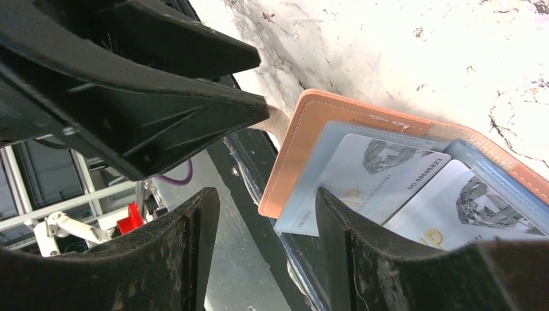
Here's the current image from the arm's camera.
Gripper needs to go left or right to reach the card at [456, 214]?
Right.
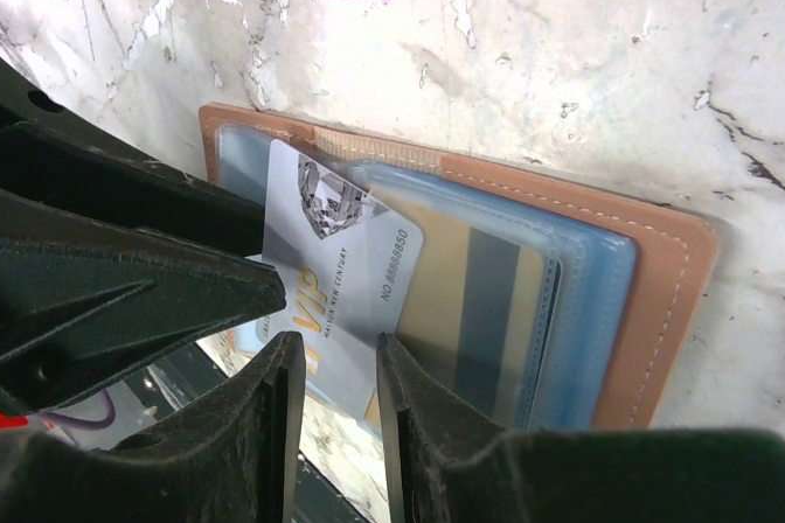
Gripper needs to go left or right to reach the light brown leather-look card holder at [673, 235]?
Right.
